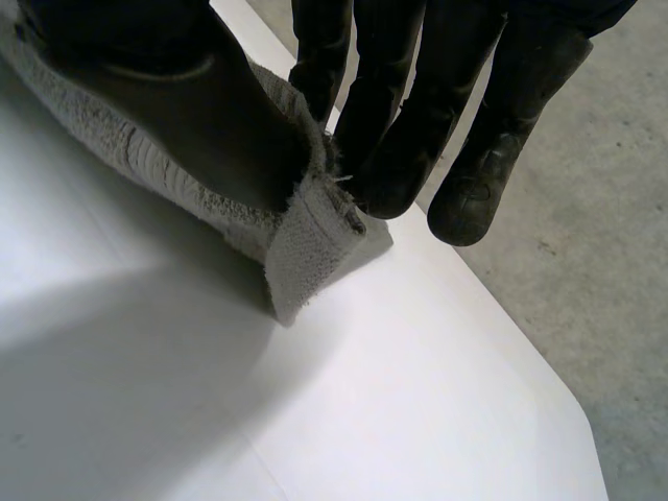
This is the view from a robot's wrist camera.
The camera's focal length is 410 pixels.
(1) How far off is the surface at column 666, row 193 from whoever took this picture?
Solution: 20.7 inches
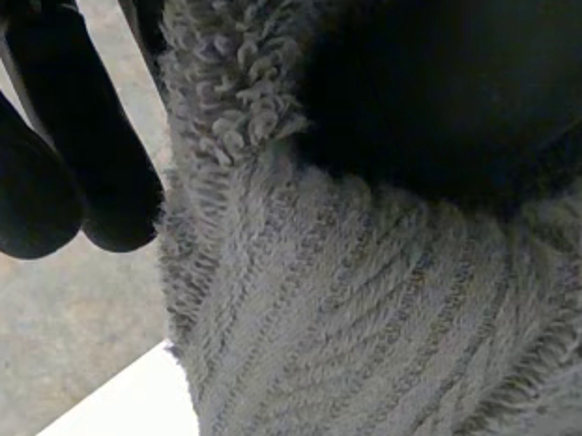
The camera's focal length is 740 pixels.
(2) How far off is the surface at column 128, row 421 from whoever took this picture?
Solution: 21.0 inches
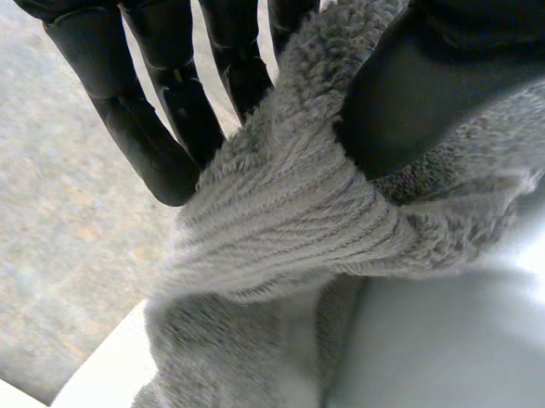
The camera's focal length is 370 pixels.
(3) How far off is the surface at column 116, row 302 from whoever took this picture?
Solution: 25.0 inches
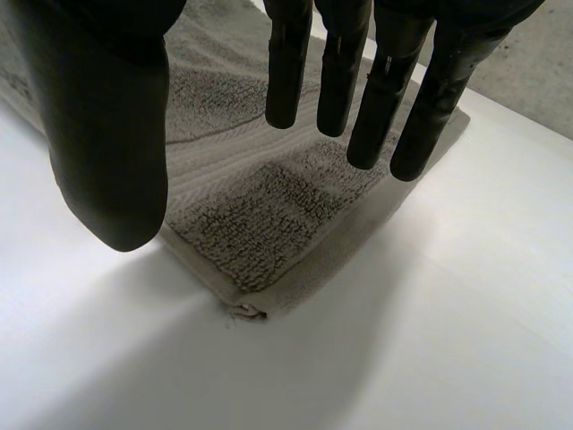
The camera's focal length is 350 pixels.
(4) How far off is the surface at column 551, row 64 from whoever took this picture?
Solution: 21.3 inches
